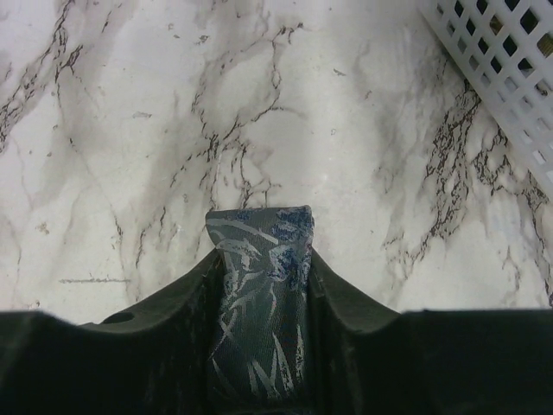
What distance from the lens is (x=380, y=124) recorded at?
17.2 centimetres

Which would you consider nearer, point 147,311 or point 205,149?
point 147,311

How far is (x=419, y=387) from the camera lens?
1.20 inches

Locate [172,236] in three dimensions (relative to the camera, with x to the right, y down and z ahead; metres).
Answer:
(-0.049, 0.012, 0.156)

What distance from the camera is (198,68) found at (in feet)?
0.58

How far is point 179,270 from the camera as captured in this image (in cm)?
15.2

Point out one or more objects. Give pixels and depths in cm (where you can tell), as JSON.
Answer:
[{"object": "blue-grey patterned tie", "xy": [259, 226]}, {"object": "marble table", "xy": [130, 104], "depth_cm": 17.2}]

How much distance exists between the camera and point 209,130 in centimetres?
16.9

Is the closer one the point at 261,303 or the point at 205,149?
the point at 261,303

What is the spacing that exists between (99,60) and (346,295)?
0.18m

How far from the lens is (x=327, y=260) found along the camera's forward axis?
0.15 metres

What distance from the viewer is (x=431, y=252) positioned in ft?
0.52

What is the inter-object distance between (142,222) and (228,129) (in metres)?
0.06

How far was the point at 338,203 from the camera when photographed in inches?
6.36

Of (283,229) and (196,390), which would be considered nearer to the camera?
(196,390)

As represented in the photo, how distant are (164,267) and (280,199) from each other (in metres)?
0.06

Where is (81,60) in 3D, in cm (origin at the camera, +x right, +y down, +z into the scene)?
(-10.5, -7.9, 17.8)

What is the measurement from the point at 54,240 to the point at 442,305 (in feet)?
0.59
